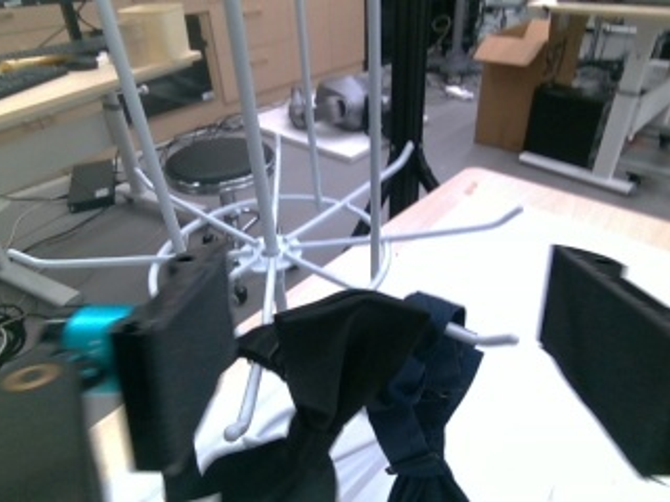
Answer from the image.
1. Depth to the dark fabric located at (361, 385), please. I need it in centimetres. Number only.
13.2
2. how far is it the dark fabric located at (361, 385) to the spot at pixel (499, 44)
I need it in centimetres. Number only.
222.5
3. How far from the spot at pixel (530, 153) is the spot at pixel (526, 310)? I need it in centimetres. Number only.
195.5
